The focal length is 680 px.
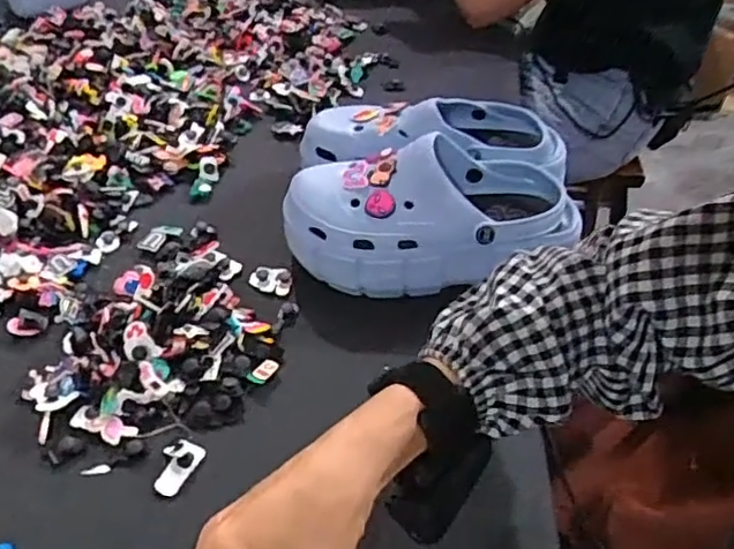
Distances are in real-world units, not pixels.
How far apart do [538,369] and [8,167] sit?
554 mm

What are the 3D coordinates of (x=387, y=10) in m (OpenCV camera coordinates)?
(0.031, -0.404, 1.042)

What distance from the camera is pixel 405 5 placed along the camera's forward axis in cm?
105.9

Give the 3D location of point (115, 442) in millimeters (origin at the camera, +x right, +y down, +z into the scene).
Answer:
(-182, 122, 495)

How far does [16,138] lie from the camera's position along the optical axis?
0.700 metres

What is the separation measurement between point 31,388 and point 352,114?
37.5cm

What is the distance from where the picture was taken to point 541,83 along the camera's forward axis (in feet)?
3.934

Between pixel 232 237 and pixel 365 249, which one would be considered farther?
pixel 232 237

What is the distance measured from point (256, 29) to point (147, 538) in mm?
712

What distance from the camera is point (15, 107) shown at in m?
0.753

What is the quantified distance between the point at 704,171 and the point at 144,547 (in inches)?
86.80

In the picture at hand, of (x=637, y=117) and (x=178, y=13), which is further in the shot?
(x=637, y=117)

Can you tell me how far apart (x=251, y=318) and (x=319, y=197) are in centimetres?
11.8

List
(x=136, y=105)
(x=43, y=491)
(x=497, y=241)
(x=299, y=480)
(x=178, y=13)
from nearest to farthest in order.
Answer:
(x=299, y=480)
(x=43, y=491)
(x=497, y=241)
(x=136, y=105)
(x=178, y=13)

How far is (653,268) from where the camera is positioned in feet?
1.152

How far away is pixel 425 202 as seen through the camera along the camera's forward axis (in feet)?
1.859

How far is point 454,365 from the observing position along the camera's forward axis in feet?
1.218

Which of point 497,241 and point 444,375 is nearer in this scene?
point 444,375

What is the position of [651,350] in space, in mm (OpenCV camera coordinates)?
(162, 43, 388)

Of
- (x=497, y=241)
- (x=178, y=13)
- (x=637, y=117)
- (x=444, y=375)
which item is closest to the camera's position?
(x=444, y=375)

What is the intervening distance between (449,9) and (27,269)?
0.736m

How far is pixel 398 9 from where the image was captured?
1.044 metres

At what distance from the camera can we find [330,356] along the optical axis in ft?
1.824
